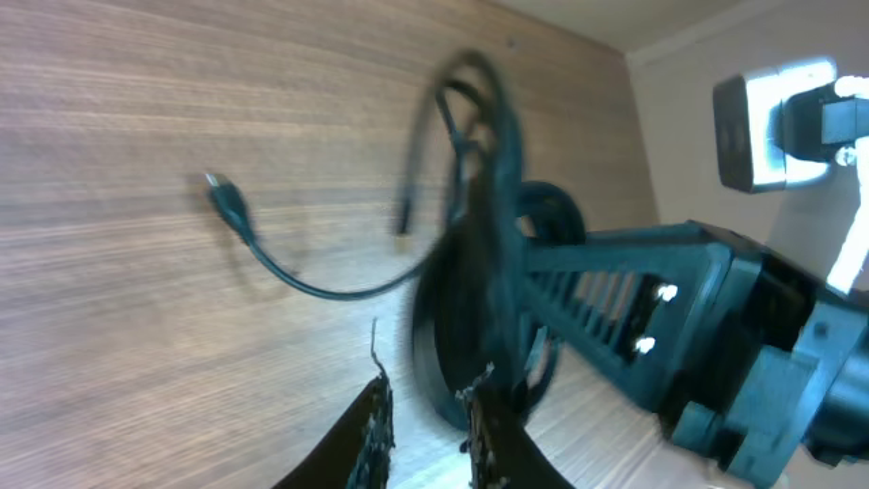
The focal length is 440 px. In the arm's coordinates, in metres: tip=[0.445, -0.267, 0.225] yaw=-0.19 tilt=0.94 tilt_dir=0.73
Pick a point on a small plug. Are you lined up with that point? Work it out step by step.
Small plug: pixel (224, 194)
Where the gripper would land if lowered vertically: (188, 368)
Offset right in the image ≈ 0.007 m
Offset up in the image ≈ 0.113 m
Image right, in the arm's axes = (cos(yaw), sin(yaw)) = (cos(-0.19), sin(-0.19)) = (0.982, -0.189)
Image up, in the arm's axes = (-sin(yaw), cos(yaw)) = (0.189, 0.982)
Move = offset right * image right + offset up * image up = 0.007 * (0.982, -0.189) + 0.113 * (0.189, 0.982) = (0.028, 0.110) m
Target = tip + move = (0.445, -0.267) + (0.028, 0.110) = (0.473, -0.157) m
Length of the move = sqrt(0.028^2 + 0.110^2) = 0.114 m
Lined up (within 0.02 m)? 0.114 >= 0.02, so no
